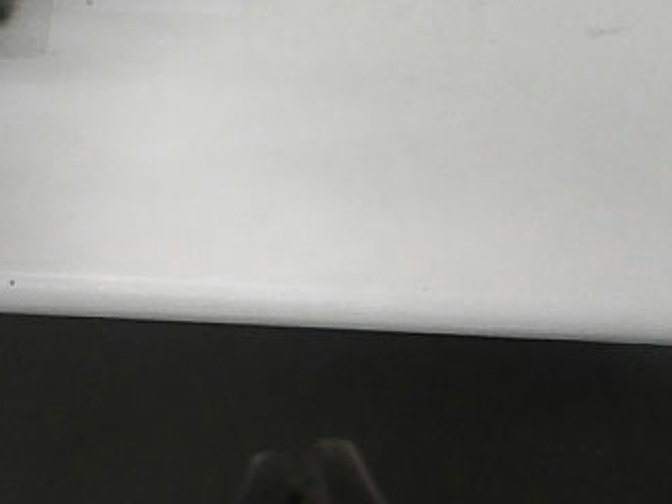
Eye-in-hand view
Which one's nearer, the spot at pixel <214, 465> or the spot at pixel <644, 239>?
spot at pixel <644, 239>
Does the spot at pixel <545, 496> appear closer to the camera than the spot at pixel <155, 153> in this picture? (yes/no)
No.
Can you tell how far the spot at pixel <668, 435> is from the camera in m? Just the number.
1.105
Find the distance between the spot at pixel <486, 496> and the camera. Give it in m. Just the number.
1.075
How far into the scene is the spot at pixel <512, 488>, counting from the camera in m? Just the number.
1.079
